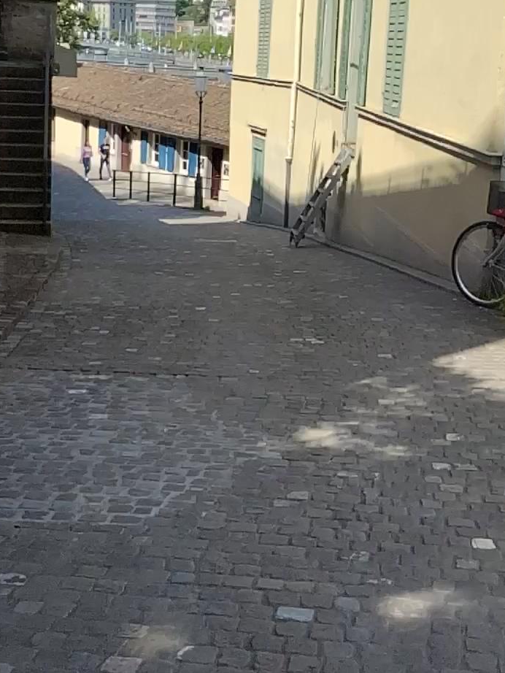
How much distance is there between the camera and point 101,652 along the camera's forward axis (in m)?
3.24

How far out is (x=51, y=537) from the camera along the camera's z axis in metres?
4.07

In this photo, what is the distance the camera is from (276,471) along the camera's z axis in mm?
4901

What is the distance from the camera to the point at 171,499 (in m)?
4.52

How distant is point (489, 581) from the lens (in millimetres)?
3778
